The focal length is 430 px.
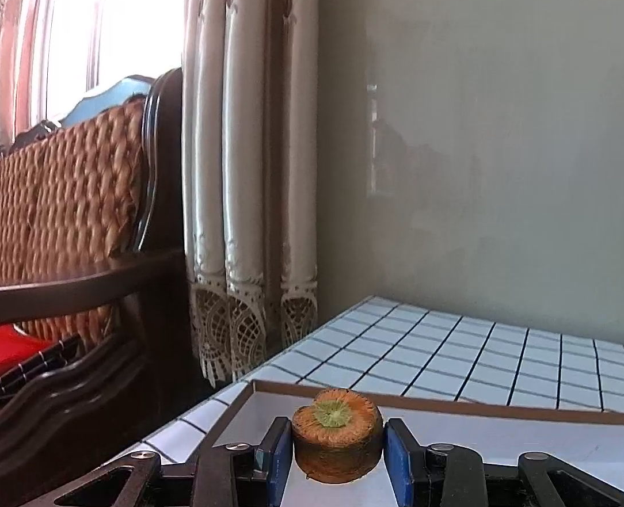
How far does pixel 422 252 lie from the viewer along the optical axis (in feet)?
2.020

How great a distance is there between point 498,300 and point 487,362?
0.163 metres

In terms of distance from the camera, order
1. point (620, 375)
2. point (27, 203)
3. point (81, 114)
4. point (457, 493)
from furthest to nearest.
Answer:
point (27, 203)
point (81, 114)
point (620, 375)
point (457, 493)

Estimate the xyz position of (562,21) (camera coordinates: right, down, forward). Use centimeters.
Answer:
(33.0, -33.8, 45.7)

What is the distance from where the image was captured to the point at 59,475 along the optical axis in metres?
0.497

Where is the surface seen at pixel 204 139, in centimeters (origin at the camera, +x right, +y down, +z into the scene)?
(-15.5, -16.8, 59.6)

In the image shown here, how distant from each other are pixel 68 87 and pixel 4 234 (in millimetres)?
591

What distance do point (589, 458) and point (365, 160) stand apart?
511 millimetres

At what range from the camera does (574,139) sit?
480mm

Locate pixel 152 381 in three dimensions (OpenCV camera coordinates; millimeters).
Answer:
(-276, 210, 679)

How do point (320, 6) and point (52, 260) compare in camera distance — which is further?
point (52, 260)

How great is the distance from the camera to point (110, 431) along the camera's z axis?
1.945 feet

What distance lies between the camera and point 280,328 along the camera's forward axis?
0.658 meters

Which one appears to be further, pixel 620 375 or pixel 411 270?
pixel 411 270

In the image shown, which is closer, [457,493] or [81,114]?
[457,493]

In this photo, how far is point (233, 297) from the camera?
61.4 centimetres

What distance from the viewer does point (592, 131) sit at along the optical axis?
1.524 ft

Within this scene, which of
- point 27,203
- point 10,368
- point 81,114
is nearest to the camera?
point 10,368

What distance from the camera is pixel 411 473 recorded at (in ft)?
0.308

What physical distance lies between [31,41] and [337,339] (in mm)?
1862

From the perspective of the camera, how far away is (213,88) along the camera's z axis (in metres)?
0.583

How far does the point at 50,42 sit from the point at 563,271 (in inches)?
74.55

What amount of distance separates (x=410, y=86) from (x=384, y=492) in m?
0.540
